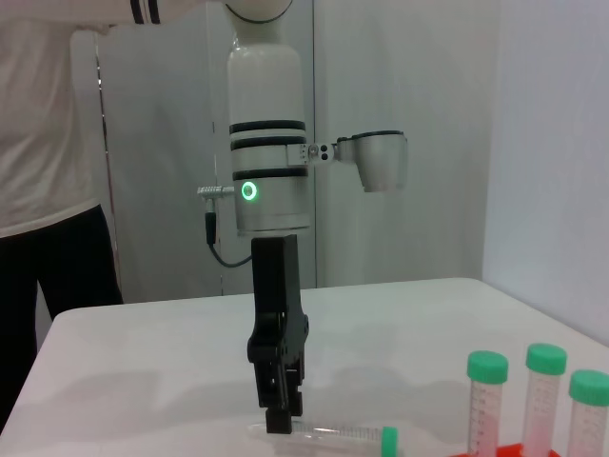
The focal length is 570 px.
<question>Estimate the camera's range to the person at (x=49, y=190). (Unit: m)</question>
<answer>Maybe 1.032 meters.</answer>
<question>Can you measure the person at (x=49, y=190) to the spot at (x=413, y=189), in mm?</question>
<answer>Estimated: 716 millimeters.</answer>
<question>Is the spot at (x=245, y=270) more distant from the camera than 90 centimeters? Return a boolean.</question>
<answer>True</answer>
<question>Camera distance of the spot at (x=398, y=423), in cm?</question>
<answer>Close to 48.4 centimeters.</answer>
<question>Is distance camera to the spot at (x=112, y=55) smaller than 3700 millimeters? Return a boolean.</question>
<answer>True</answer>
